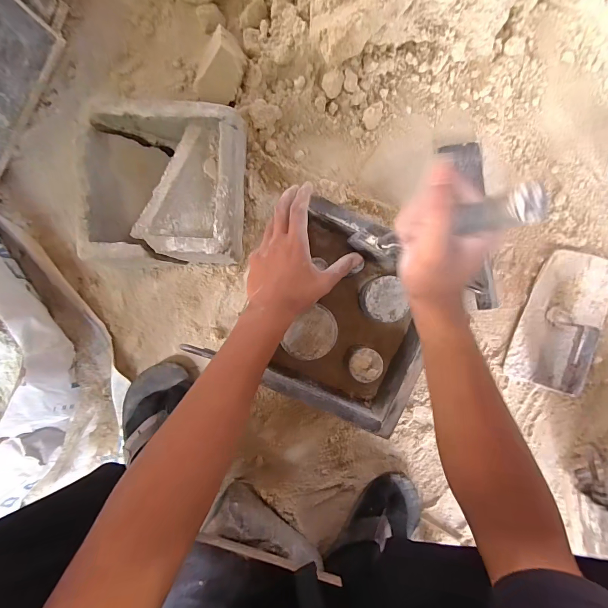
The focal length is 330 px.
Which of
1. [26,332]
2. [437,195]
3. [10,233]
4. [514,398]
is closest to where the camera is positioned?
[437,195]

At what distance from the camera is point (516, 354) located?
0.538 meters

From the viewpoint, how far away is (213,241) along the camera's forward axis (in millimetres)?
429

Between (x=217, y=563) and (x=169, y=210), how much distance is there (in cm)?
47.2

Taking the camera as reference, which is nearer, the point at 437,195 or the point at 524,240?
the point at 437,195

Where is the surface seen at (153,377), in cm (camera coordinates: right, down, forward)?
(-23.8, 11.7, 52.3)

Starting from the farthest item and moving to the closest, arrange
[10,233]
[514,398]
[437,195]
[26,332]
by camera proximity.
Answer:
[514,398], [10,233], [26,332], [437,195]

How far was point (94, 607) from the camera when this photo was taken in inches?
6.90

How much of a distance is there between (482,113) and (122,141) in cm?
53.5

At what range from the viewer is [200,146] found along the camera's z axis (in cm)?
44.6

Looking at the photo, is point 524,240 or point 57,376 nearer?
point 57,376

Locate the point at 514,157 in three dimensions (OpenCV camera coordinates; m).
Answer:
(0.336, -0.233, 0.528)

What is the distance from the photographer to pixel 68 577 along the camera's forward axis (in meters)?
0.202

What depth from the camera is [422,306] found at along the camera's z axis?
27.8cm

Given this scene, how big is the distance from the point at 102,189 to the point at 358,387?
447 mm

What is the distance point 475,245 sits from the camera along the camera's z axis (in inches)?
9.02

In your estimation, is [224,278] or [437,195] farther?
[224,278]

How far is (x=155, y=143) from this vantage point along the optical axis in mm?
481

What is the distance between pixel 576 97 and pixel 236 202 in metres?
0.566

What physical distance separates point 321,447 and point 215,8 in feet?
2.288

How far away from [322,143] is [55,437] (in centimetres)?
58.7

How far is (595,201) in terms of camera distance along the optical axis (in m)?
0.540

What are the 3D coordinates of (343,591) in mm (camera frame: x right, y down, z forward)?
(56, 410, 457)
